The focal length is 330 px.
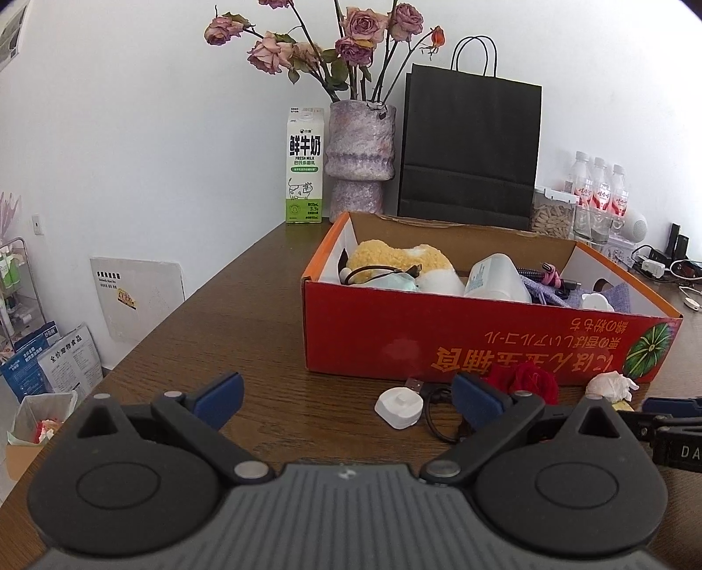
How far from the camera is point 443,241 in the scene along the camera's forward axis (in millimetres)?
404

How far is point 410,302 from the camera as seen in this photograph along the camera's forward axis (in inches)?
7.57

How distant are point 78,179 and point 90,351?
0.70 metres

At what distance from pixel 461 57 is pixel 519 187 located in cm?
30.6

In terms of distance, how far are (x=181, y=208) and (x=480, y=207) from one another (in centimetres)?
71.8

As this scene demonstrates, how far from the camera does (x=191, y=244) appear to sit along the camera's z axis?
2.643ft

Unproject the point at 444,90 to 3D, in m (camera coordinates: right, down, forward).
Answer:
(0.176, -0.371, 0.497)

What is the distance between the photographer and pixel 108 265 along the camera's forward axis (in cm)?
87.7

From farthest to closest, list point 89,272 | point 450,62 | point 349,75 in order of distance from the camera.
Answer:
point 89,272 > point 450,62 > point 349,75

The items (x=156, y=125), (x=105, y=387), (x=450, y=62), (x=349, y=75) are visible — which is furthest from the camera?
(x=156, y=125)

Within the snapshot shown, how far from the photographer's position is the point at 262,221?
2.475ft

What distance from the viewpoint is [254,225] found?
0.76 metres

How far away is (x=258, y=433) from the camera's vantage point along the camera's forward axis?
0.18 m

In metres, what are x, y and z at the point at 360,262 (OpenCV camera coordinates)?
(0.011, -0.028, 0.298)

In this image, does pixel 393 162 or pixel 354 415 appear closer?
pixel 354 415

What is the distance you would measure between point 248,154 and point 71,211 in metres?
0.75

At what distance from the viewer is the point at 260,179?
71.1 centimetres

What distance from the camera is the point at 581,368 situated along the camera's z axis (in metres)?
0.20

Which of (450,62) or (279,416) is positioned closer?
(279,416)

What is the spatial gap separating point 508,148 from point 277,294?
48.4 cm

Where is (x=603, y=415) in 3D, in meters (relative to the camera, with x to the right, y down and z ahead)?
(0.077, 0.037, 0.071)

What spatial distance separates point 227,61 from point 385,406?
0.80m

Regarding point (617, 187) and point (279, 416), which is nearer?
point (279, 416)
